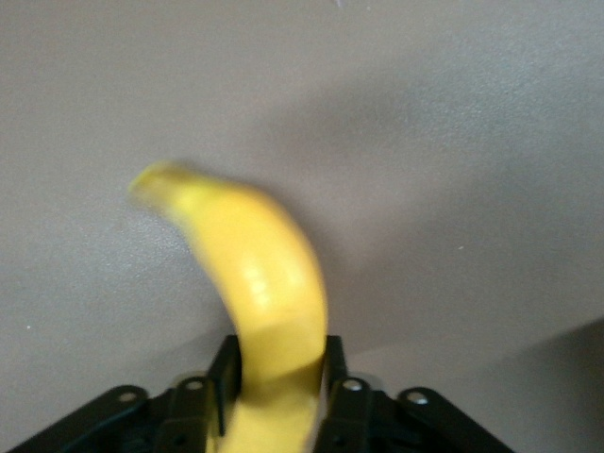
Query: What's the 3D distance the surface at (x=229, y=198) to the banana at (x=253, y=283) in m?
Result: 0.034 metres
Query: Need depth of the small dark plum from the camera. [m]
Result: I don't see any small dark plum in this image.
